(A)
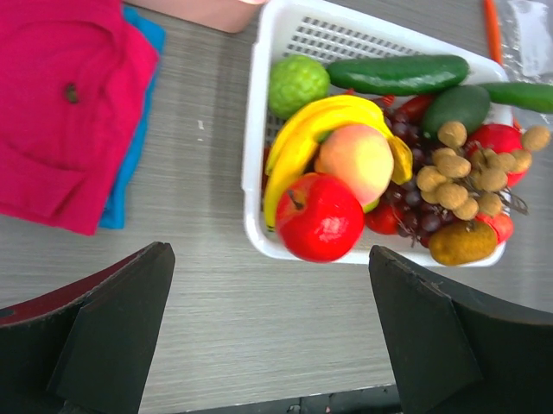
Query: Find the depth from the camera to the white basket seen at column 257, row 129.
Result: 315 millimeters
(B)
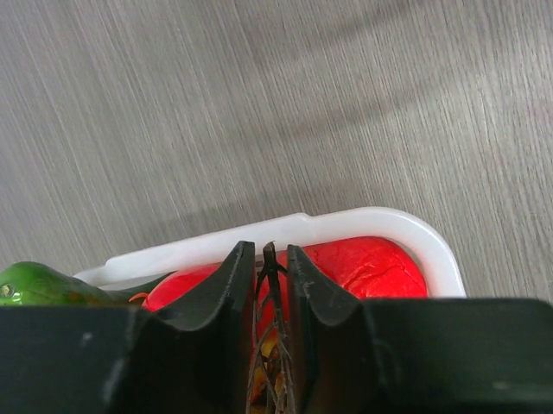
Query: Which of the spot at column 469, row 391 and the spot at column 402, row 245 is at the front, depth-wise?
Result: the spot at column 469, row 391
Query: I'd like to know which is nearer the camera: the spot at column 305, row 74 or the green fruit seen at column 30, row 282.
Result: the green fruit seen at column 30, row 282
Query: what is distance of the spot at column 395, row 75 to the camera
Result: 233 millimeters
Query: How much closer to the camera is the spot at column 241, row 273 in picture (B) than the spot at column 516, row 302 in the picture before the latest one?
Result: 484 millimeters
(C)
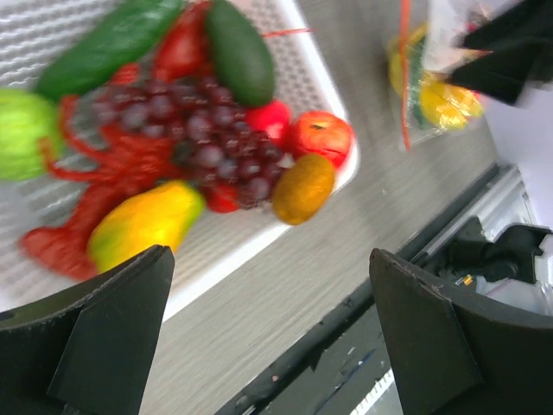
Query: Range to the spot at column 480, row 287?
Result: 666 millimeters
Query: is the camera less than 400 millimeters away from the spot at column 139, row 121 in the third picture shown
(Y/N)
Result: Y
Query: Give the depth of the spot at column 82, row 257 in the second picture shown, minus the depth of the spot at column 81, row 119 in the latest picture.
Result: 53 millimeters
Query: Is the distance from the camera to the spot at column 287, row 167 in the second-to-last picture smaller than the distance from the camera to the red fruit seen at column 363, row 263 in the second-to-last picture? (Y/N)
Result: N
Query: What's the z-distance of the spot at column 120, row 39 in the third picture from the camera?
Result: 279 millimeters
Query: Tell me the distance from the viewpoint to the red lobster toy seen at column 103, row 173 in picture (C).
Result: 302 millimeters
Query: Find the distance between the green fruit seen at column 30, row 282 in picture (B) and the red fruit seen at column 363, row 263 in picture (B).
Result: 159 millimeters
